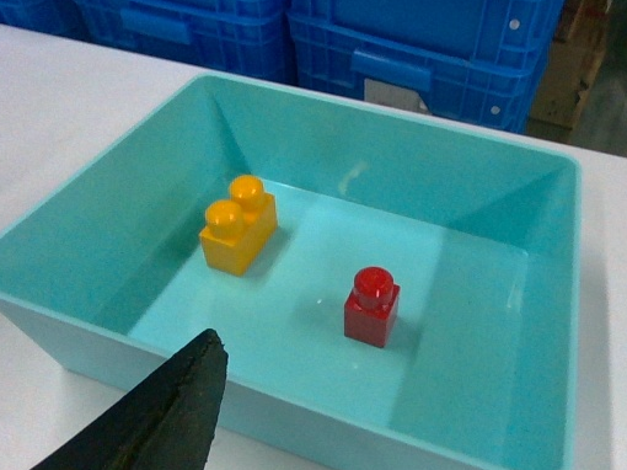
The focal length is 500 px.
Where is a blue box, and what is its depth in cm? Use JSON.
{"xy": [314, 423], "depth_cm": 23.1}
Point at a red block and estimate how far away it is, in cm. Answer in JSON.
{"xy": [371, 308], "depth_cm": 32.7}
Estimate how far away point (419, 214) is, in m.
0.439
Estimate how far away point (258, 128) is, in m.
0.431
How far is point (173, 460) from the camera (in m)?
0.078
